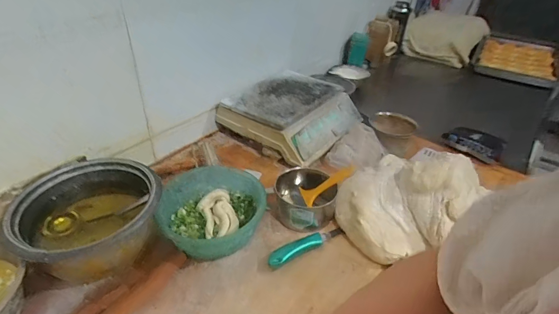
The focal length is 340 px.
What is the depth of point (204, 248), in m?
0.643
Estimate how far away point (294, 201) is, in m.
0.699
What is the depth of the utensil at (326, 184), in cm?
73.2
